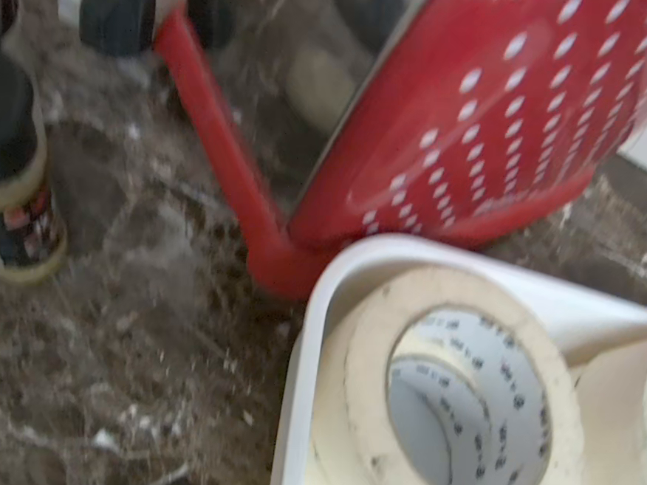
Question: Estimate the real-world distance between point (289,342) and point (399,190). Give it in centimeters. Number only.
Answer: 10.4

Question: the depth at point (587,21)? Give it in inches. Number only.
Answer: 6.8

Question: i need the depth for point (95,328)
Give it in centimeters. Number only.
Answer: 23.3

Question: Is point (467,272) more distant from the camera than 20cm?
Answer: Yes.

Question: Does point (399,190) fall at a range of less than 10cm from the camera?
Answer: No.

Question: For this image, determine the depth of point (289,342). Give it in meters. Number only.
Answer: 0.270

